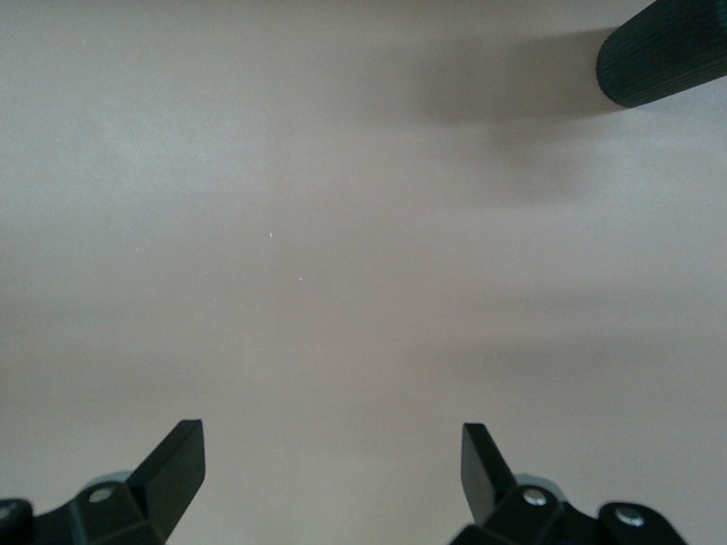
<question>Depth reading at the point at (307, 199)?</question>
<answer>547 mm</answer>
<question>Depth reading at the point at (366, 504)?</question>
<answer>613 mm</answer>
<question>Depth reading at the point at (550, 404)?</question>
<answer>587 mm</answer>
